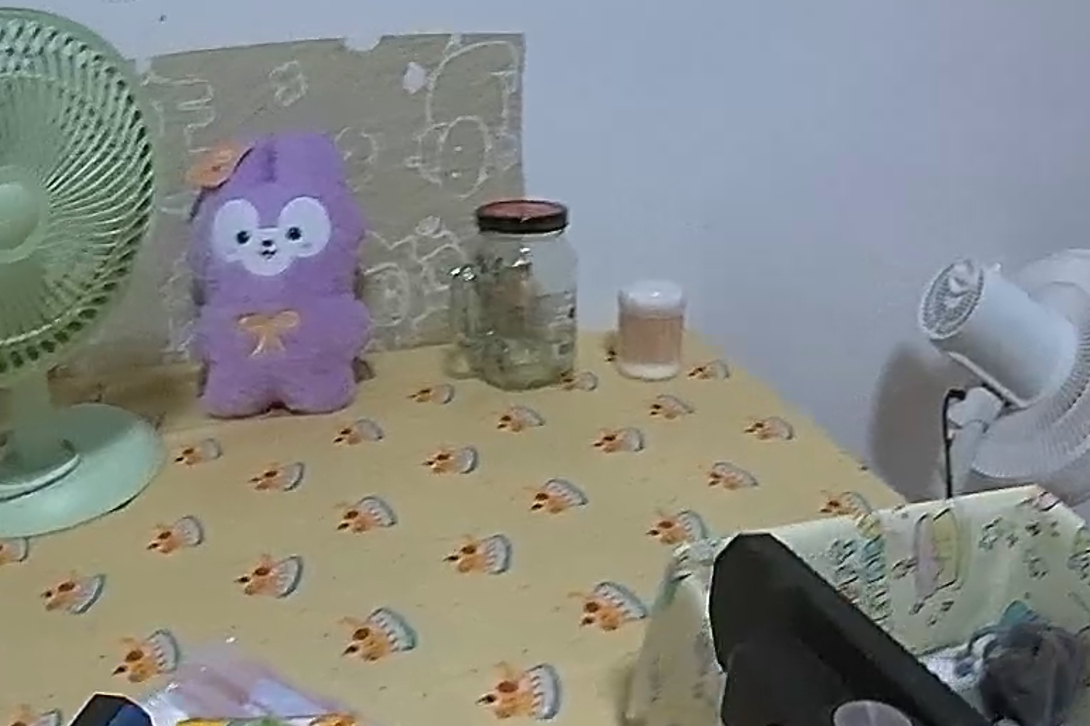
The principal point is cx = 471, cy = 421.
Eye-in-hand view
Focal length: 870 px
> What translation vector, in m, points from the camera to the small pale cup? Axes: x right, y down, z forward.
0.135, -0.111, 0.700
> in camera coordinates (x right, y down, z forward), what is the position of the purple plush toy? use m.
-0.153, -0.140, 0.628
